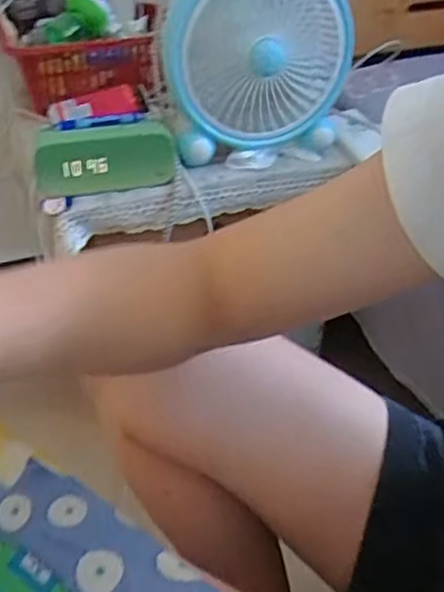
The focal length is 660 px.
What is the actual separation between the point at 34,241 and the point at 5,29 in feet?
1.289

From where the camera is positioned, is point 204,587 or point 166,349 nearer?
point 204,587

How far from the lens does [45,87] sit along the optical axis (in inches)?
32.53

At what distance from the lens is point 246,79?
718mm

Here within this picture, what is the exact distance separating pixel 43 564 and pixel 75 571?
14 mm

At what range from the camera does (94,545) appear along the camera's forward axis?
0.281 metres

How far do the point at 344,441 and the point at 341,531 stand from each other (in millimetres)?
70

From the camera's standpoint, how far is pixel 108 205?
0.723 m

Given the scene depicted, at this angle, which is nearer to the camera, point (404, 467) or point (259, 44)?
point (404, 467)

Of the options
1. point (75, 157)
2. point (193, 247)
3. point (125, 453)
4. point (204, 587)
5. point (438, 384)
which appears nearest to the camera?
point (204, 587)

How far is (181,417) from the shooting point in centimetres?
49.5

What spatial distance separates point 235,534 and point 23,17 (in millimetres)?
710

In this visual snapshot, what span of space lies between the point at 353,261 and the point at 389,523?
0.748 feet

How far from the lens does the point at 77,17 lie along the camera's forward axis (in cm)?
81.9

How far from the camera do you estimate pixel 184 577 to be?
0.897 ft

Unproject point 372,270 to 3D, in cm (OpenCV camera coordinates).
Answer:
(8.2, -1.4, 35.9)

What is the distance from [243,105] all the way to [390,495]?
44.5cm

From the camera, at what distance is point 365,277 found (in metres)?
0.361

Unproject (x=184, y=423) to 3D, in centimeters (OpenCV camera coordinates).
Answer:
(-2.8, 9.6, 49.7)

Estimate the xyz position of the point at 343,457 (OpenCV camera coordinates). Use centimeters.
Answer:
(9.5, 12.6, 52.0)

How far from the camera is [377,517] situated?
19.15 inches

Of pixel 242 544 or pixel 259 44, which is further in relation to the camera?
pixel 259 44

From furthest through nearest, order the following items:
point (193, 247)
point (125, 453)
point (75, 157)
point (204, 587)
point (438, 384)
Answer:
point (438, 384) → point (75, 157) → point (125, 453) → point (193, 247) → point (204, 587)
